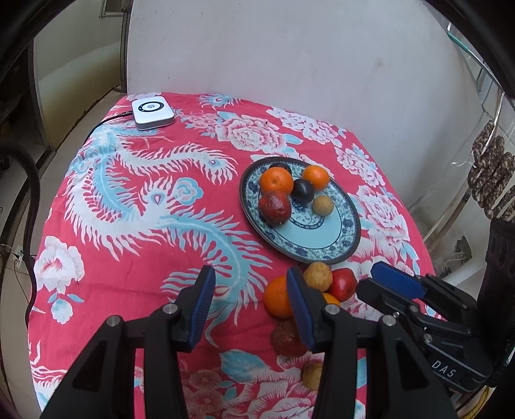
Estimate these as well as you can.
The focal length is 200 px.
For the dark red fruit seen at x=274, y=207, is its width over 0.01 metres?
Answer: Yes.
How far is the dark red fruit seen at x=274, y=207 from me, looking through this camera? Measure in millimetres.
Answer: About 169 millimetres.
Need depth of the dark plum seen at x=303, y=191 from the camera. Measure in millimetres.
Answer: About 205 millimetres.
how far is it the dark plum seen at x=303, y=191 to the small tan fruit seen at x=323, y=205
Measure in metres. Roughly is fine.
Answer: About 0.03 metres.
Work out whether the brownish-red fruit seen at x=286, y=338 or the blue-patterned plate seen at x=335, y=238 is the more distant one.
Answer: The blue-patterned plate.
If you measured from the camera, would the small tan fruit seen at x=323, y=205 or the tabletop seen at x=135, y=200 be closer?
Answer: The tabletop.
